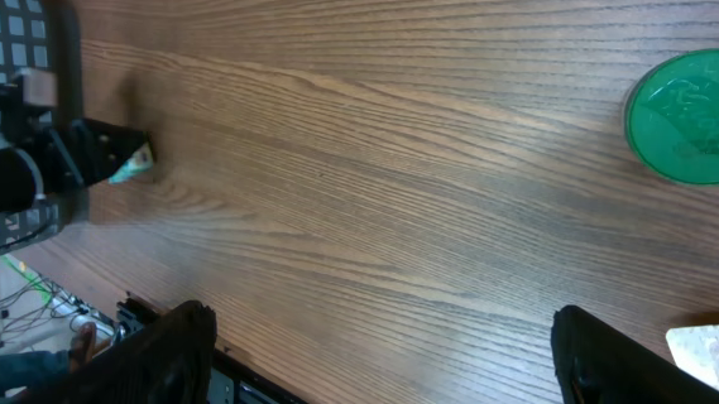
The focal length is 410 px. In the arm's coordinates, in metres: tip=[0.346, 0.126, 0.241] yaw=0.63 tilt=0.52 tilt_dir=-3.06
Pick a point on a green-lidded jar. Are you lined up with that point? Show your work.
Green-lidded jar: pixel (712, 107)
Spot straight below the gripper: (535, 172)
Gap right in the picture ≈ 0.089 m
Gap up in the picture ≈ 0.050 m
Picture right, in the arm's axes = (cos(yaw), sin(yaw)) = (cos(0.63), sin(0.63)) = (0.808, 0.589)
Picture up, in the arm's axes = (-sin(yaw), cos(yaw)) = (-0.589, 0.808)
Move = gap right × picture right + gap up × picture up = 0.089 × (0.808, 0.589) + 0.050 × (-0.589, 0.808) = (0.042, 0.093) m
Target = tip + move = (0.346, 0.126) + (0.042, 0.093) = (0.388, 0.219) m
Length of the move = √(0.042² + 0.093²) = 0.102 m
Lined up (within 0.02 m)? 0.102 ≥ 0.02, so no
